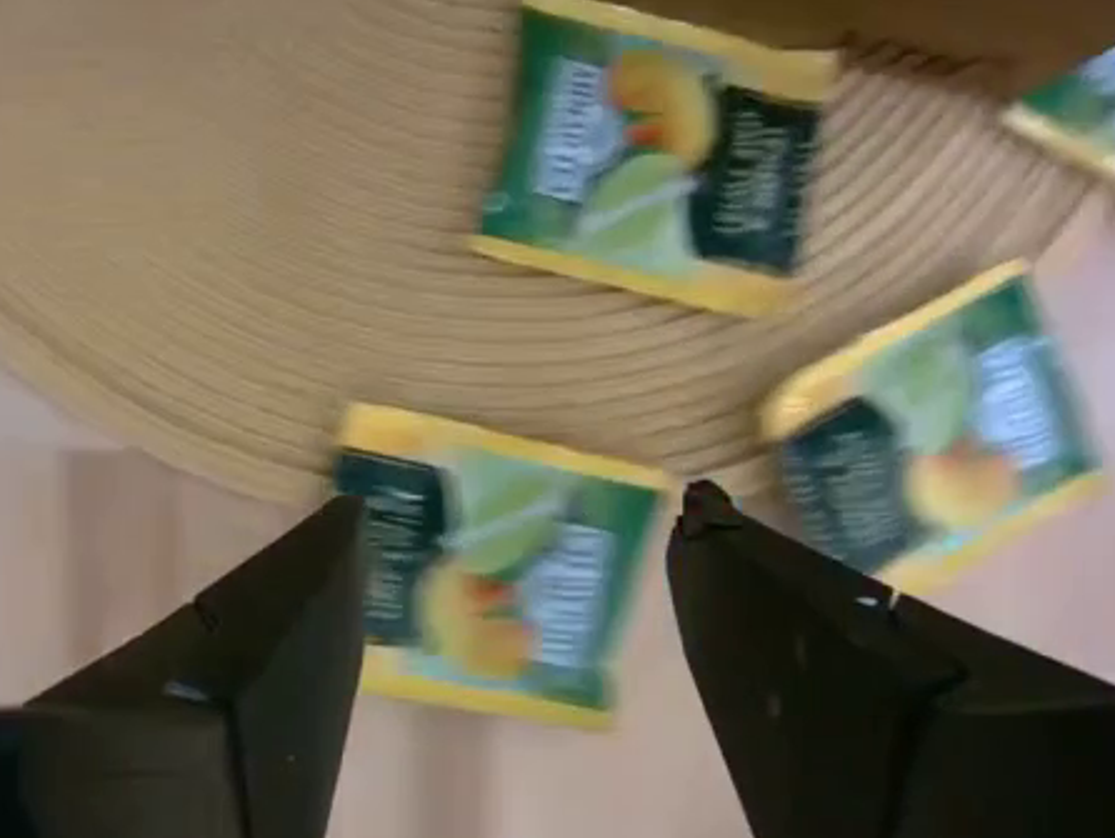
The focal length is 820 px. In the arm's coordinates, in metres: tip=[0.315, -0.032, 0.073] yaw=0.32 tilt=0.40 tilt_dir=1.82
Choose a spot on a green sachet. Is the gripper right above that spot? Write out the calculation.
Green sachet: at (488, 589)
Where the gripper would land: (493, 493)
Offset right in the picture: about -0.001 m
Offset up in the picture: about -0.021 m
Picture right, in the arm's axes = (cos(yaw), sin(yaw)) = (cos(0.32), sin(0.32)) = (0.949, 0.315)
Picture up, in the arm's axes = (-sin(yaw), cos(yaw)) = (-0.315, 0.949)
Move = offset right * picture right + offset up * picture up = -0.001 * (0.949, 0.315) + (-0.021) * (-0.315, 0.949) = (0.006, -0.020) m
Goal = tip + move = (0.315, -0.032) + (0.006, -0.020) = (0.321, -0.052) m
Length of the move = sqrt(0.006^2 + (-0.020)^2) = 0.021 m
Lined up (within 0.02 m)? 0.021 >= 0.02, so no
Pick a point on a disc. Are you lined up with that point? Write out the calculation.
Disc: at (113, 231)
Where the gripper would land: (493, 493)
Offset right in the picture: about -0.087 m
Offset up in the picture: about 0.059 m
Picture right, in the arm's axes = (cos(yaw), sin(yaw)) = (cos(0.32), sin(0.32)) = (0.949, 0.315)
Picture up, in the arm's axes = (-sin(yaw), cos(yaw)) = (-0.315, 0.949)
Move = offset right * picture right + offset up * picture up = -0.087 * (0.949, 0.315) + 0.059 * (-0.315, 0.949) = (-0.101, 0.029) m
Goal = tip + move = (0.315, -0.032) + (-0.101, 0.029) = (0.214, -0.003) m
Length of the move = sqrt((-0.101)^2 + 0.029^2) = 0.105 m
Lined up (within 0.02 m)? 0.105 >= 0.02, so no
